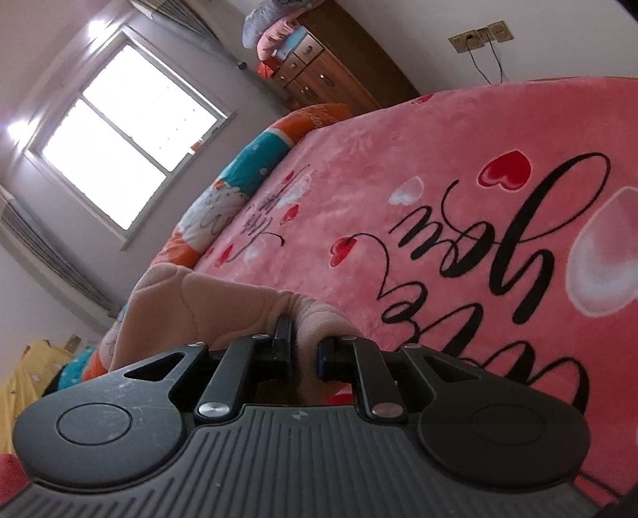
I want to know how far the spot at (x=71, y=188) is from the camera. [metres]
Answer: The depth is 2.074 m.
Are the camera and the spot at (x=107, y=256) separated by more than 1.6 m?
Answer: yep
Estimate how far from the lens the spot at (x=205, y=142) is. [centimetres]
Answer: Somewhere near 239.7 cm.
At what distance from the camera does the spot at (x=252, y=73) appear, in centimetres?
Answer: The camera is 219.8 cm from the spot at (x=252, y=73).
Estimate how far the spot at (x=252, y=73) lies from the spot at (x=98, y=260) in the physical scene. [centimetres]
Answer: Approximately 222.3 cm.
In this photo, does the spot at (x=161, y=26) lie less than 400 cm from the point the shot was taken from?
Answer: yep
